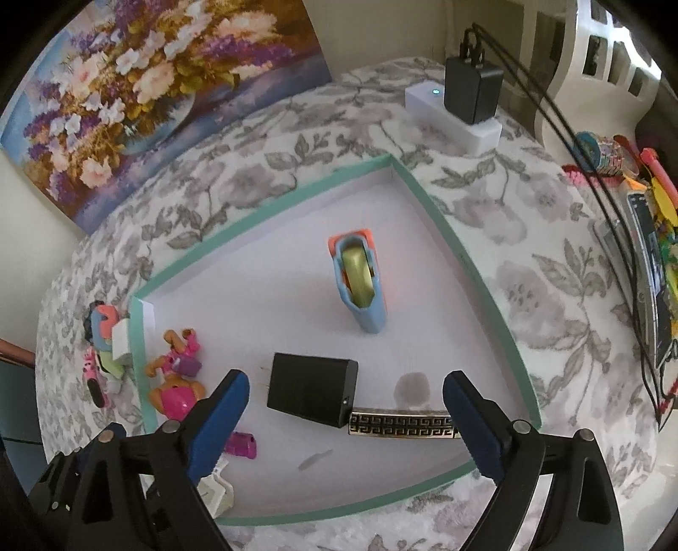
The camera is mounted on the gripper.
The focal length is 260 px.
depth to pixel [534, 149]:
201 mm.
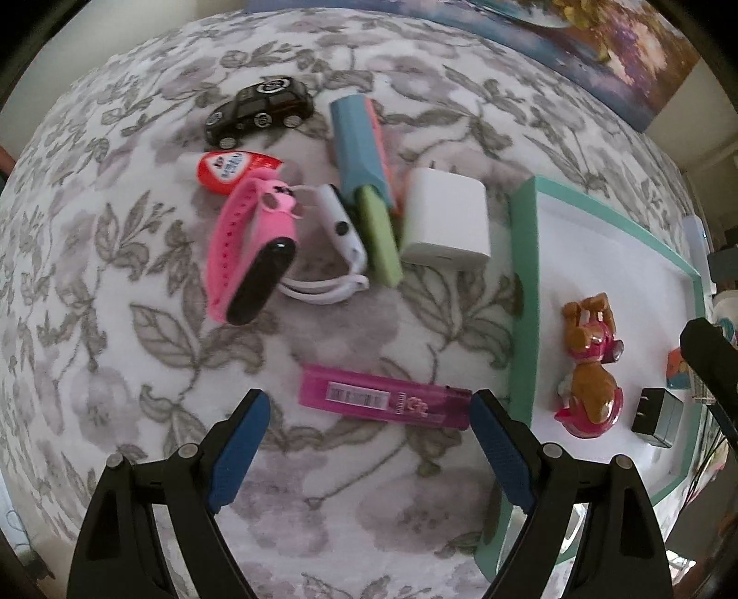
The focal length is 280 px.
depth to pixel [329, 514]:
118 mm.
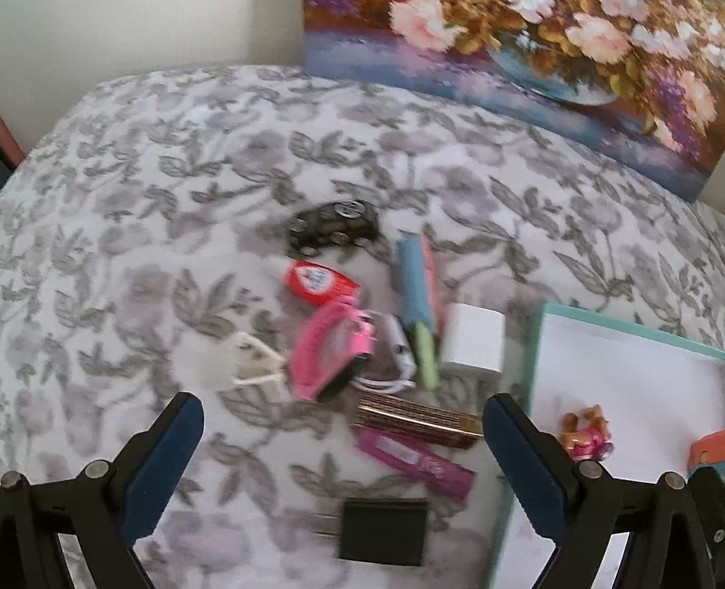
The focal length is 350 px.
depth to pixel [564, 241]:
281 mm.
